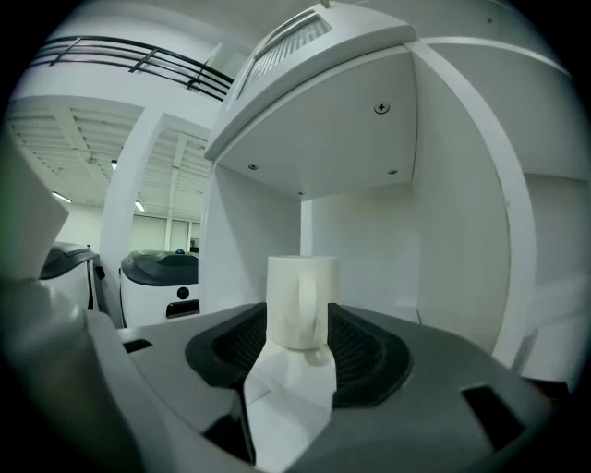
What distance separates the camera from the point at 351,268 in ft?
1.027

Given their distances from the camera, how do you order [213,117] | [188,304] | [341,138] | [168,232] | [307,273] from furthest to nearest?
[168,232] → [213,117] → [188,304] → [341,138] → [307,273]

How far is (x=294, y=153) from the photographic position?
171 mm

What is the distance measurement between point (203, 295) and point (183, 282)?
0.472 metres

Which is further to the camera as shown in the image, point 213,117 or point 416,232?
point 213,117

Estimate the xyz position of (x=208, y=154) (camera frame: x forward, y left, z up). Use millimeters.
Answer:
(184, 144, 132)

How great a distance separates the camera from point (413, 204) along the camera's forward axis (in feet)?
0.769

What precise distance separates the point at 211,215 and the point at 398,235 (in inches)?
13.46

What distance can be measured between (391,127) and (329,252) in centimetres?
29.1

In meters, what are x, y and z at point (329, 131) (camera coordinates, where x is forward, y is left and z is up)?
(0.129, -0.035, 0.114)

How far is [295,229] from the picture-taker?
326mm

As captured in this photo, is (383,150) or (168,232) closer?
(383,150)

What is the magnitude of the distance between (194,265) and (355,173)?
2.223 ft

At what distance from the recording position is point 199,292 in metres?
0.167

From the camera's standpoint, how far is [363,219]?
0.305 m

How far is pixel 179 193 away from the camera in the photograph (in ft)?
8.698

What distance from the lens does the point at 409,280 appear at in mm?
232
